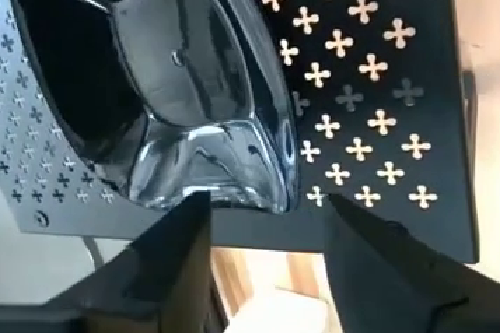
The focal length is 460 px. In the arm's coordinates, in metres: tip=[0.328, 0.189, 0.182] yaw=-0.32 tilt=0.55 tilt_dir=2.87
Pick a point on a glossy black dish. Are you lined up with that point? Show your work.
Glossy black dish: at (154, 65)
Spot straight below the gripper: (325, 166)
Error right in the picture: about -0.051 m
Error up in the picture: about 0.029 m
Picture right, in the arm's axes = (cos(yaw), sin(yaw)) = (cos(-0.32), sin(-0.32)) = (0.949, -0.315)
Picture up, in the arm's axes = (-sin(yaw), cos(yaw)) = (0.315, 0.949)
Move = error right * picture right + error up * picture up = -0.051 * (0.949, -0.315) + 0.029 * (0.315, 0.949) = (-0.039, 0.044) m
Target = tip + move = (0.328, 0.189) + (-0.039, 0.044) = (0.289, 0.233) m
Length of the move = sqrt((-0.039)^2 + 0.044^2) = 0.059 m
Lined up (within 0.02 m)? 0.059 >= 0.02, so no
